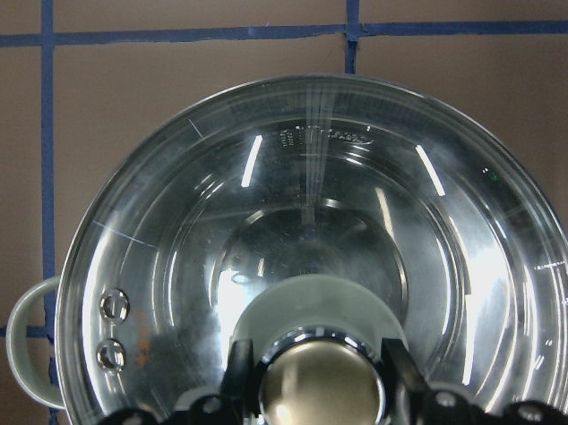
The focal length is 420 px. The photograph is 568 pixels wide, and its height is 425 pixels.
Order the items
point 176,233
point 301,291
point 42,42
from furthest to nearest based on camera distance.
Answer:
point 42,42, point 176,233, point 301,291

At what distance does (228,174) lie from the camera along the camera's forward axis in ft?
0.726

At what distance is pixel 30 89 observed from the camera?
336 mm

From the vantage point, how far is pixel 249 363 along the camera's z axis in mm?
143

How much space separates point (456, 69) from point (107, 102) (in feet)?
0.894

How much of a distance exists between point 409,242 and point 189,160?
0.124m

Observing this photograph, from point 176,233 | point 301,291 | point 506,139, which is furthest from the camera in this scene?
point 506,139

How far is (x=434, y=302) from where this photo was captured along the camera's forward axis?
0.736ft

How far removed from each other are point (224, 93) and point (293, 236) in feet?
0.280

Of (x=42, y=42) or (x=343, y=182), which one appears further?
(x=42, y=42)

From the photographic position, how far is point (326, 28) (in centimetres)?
32.0

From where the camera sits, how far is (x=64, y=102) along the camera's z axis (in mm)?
335

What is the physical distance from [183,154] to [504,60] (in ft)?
0.841

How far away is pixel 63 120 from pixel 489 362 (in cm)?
34.2

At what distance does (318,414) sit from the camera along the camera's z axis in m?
0.134

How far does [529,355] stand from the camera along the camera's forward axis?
194mm

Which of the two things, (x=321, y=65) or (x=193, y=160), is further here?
(x=321, y=65)

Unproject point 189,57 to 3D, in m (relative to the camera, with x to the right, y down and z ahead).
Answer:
(-0.074, -0.122, 0.328)

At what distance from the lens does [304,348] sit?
0.447 feet

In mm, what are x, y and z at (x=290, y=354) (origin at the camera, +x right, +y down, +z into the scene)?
(2, 47, 136)

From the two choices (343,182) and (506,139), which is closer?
(343,182)

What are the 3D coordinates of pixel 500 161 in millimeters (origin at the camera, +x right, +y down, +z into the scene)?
(97, -23, 187)

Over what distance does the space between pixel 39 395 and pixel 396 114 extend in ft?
0.743
